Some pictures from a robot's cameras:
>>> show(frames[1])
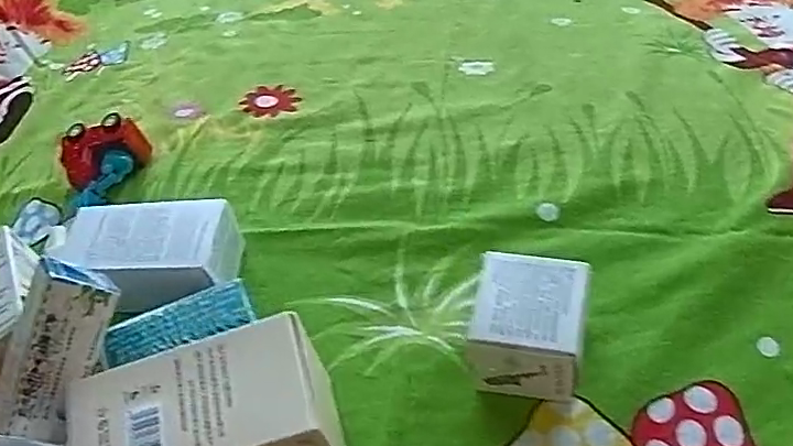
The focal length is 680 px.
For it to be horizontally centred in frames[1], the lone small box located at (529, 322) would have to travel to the left.
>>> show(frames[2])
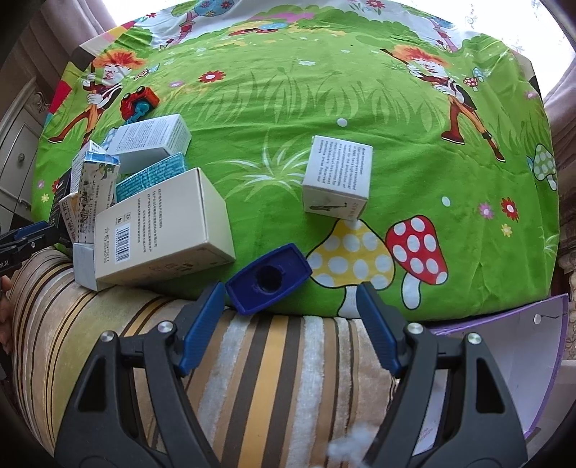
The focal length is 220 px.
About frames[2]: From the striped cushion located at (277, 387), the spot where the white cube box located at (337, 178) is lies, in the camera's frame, 3.4 cm right, 10.5 cm up and 4.2 cm forward.
